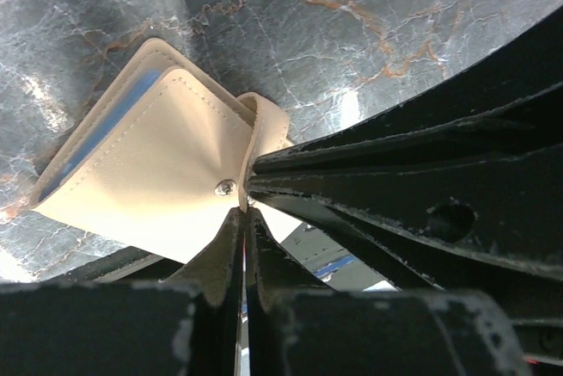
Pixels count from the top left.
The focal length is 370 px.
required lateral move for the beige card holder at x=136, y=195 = left
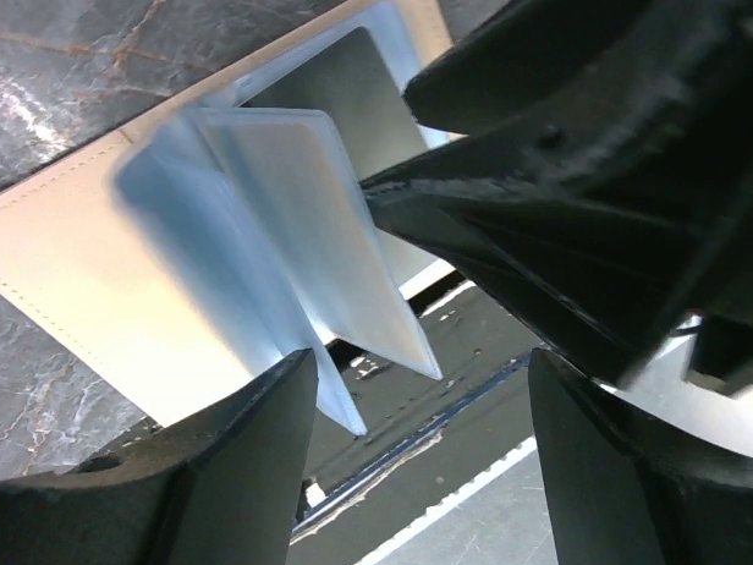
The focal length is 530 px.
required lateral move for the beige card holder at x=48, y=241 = left
